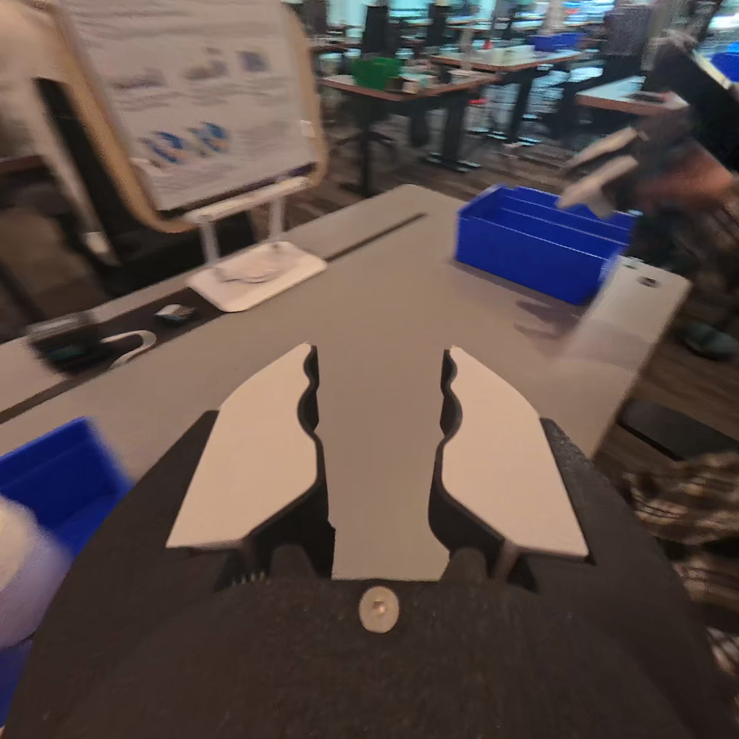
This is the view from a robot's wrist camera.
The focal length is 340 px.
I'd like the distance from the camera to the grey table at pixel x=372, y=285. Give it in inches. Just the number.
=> 26.2
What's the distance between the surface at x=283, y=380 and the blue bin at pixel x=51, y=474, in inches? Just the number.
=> 14.8
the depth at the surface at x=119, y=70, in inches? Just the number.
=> 16.0
